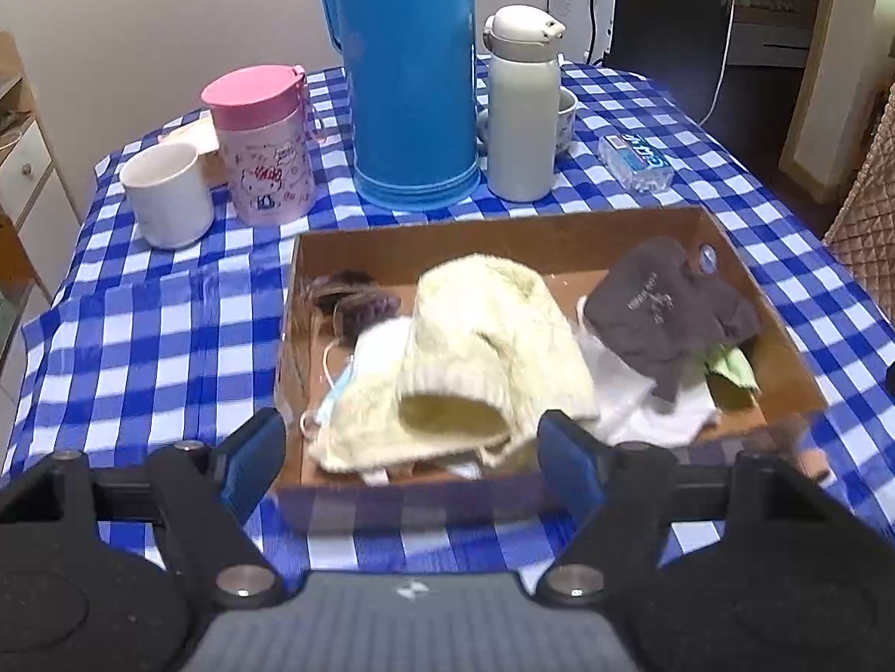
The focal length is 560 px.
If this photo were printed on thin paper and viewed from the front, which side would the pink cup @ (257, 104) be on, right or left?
left
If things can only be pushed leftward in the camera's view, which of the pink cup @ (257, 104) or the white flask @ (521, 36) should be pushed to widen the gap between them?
the pink cup
